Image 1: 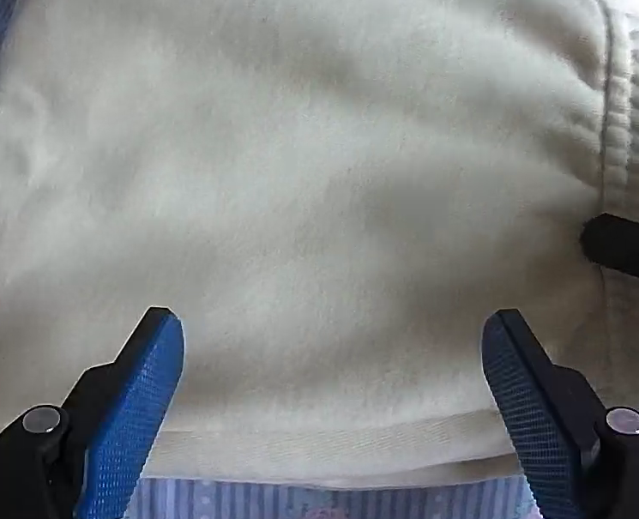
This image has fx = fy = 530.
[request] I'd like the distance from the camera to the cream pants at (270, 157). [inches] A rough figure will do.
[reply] 7in
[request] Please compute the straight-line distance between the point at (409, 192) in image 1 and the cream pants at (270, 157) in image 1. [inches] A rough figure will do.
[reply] 2in
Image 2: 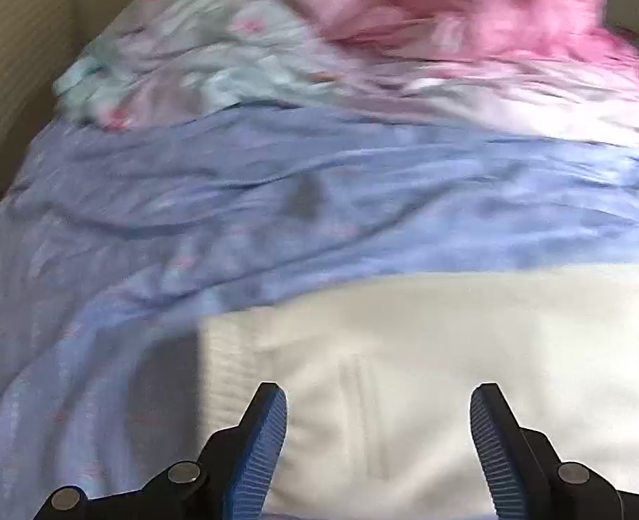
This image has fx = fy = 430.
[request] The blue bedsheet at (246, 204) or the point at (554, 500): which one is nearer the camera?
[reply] the point at (554, 500)
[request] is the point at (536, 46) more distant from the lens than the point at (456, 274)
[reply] yes
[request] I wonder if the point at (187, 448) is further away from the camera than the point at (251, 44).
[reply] no
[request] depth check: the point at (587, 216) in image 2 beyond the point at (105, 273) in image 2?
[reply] yes
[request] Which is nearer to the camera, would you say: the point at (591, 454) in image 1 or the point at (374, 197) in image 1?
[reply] the point at (591, 454) in image 1
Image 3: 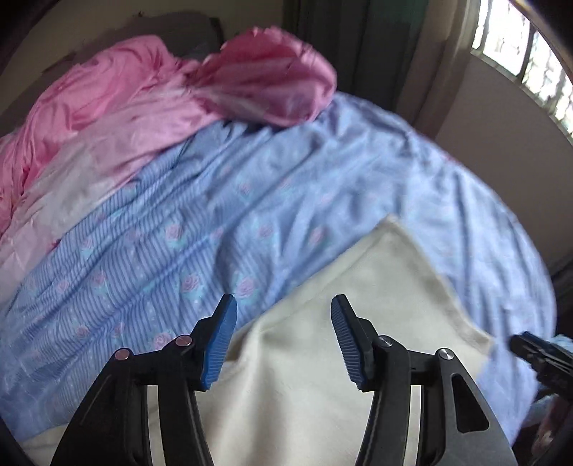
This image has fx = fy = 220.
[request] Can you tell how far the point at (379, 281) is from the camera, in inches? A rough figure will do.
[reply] 9in
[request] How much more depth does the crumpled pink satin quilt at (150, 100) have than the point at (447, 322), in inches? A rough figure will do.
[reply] 3in
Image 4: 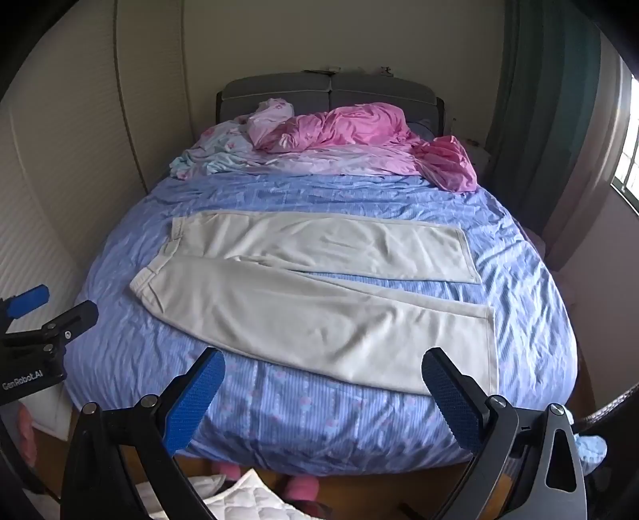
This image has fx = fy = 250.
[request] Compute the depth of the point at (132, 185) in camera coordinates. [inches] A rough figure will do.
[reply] 51in
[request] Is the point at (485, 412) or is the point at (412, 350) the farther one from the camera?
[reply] the point at (412, 350)
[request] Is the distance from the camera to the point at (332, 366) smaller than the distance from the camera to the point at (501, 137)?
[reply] yes
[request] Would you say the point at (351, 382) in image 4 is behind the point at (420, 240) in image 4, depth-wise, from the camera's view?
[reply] no
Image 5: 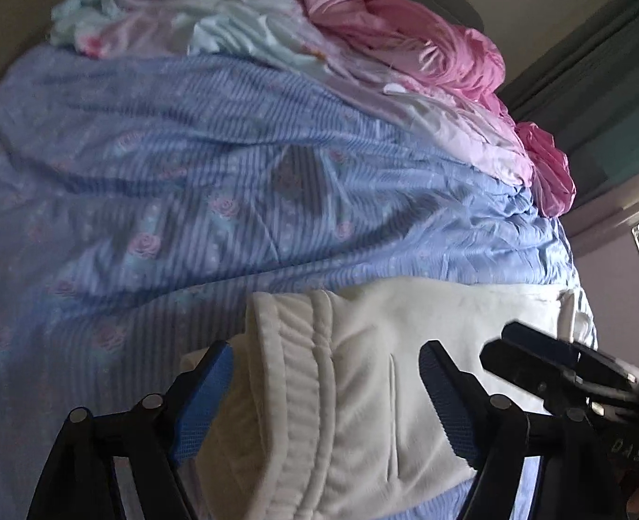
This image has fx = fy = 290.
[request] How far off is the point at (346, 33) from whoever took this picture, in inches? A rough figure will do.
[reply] 16in
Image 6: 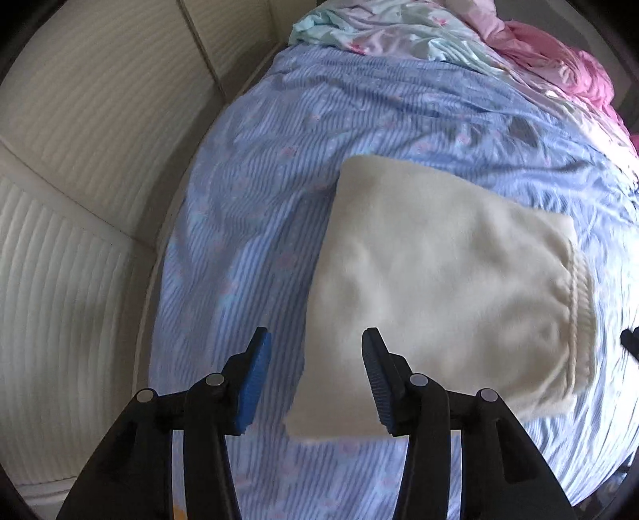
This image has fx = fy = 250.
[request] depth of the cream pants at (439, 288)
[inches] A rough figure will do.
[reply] 7in
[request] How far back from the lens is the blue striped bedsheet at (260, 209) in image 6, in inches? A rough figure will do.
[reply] 10in
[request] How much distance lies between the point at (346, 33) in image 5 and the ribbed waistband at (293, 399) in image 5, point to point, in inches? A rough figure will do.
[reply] 22in
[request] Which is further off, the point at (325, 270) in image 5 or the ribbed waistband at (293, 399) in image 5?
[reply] the point at (325, 270) in image 5
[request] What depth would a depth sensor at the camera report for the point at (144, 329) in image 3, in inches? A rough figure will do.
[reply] 7in
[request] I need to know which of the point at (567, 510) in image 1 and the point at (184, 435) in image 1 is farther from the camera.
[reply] the point at (184, 435) in image 1
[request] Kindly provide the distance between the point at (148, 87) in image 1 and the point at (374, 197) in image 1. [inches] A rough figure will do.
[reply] 4in
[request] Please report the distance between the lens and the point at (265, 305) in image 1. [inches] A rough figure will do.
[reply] 7in
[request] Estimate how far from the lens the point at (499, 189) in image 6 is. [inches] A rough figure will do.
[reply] 9in
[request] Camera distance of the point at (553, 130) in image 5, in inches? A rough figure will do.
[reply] 54in
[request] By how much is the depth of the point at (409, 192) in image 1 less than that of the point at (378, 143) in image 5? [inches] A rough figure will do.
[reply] 7in
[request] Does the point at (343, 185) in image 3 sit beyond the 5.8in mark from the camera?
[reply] yes
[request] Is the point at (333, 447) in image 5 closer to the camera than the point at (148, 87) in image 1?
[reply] yes
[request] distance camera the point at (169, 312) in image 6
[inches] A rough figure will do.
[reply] 10in
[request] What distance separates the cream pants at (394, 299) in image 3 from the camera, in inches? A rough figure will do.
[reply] 8in
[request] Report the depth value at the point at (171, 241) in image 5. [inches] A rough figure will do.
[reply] 7in
